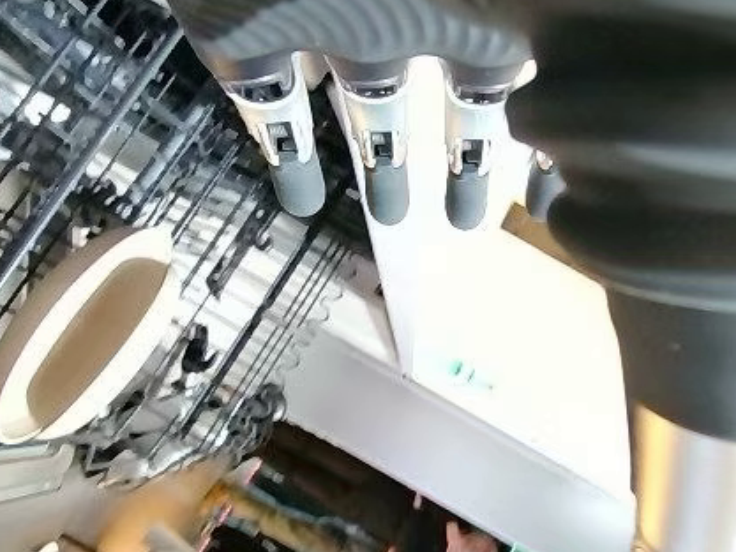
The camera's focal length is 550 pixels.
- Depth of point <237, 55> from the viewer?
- It's roughly 104 mm from the lens.
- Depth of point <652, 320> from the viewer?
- It's roughly 74 mm from the lens.
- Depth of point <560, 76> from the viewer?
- It's roughly 64 mm from the lens.
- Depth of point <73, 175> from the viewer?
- It's roughly 311 mm from the lens.
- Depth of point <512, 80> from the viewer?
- It's roughly 124 mm from the lens.
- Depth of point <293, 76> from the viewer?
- It's roughly 122 mm from the lens.
